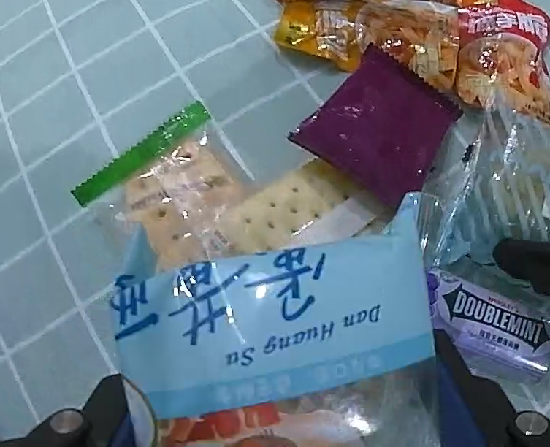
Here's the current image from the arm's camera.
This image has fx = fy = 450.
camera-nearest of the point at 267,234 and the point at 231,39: point at 267,234
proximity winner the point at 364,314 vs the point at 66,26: point at 364,314
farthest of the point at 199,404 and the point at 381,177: point at 381,177
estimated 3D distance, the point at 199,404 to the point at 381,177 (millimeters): 112
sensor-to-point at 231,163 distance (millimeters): 187
